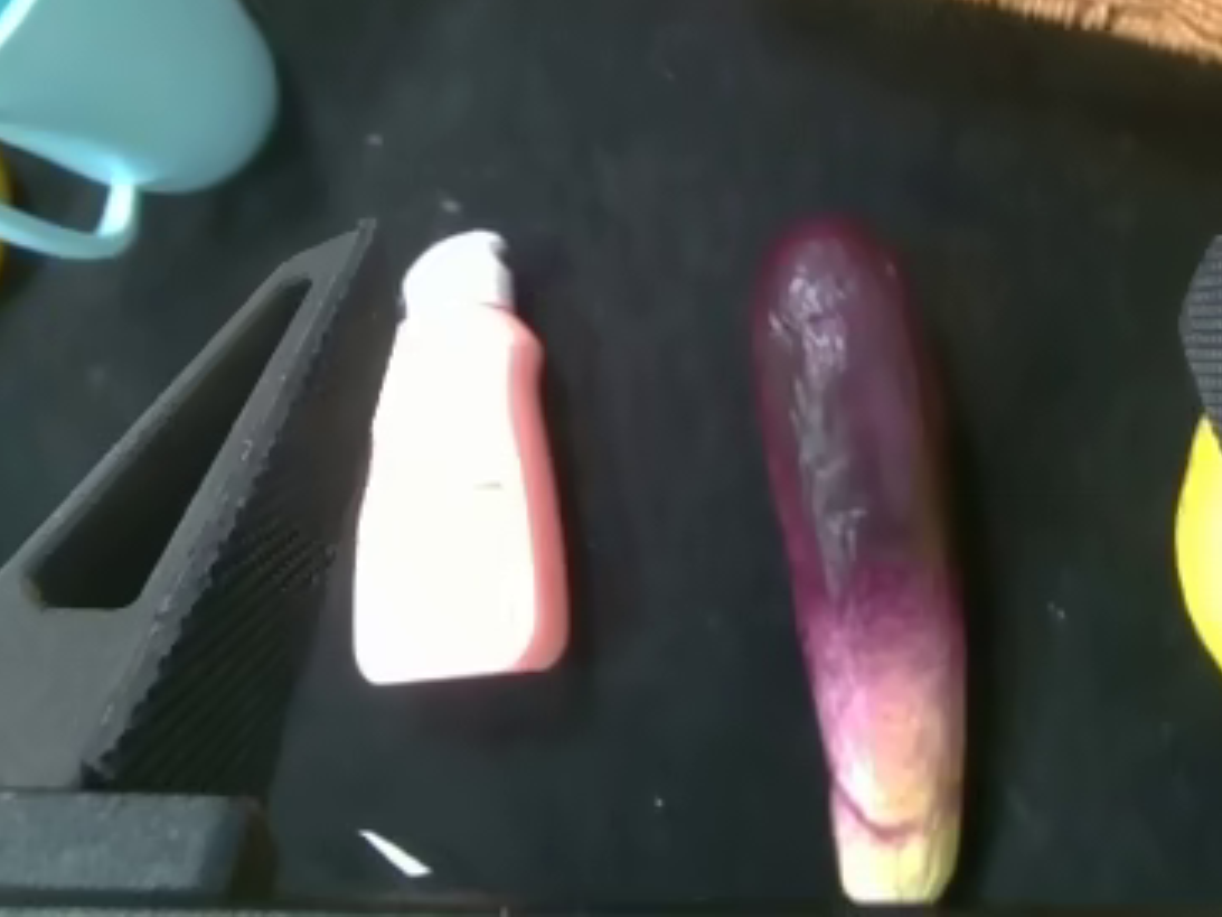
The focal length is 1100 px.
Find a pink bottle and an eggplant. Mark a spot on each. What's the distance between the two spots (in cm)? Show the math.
Pink bottle: pixel (458, 613), depth: about 26.9 cm
Eggplant: pixel (837, 351), depth: about 24.6 cm
Gap in the image plane: about 11.2 cm
Depth gap = 26.9 - 24.6 = 2.3 cm
Total distance = sqrt(gap in the image plane^2 + depth gap^2) = sqrt(11.2^2 + 2.3^2) = 11.4 cm
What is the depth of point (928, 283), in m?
0.280
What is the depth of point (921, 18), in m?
0.298
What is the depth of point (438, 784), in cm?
28.8
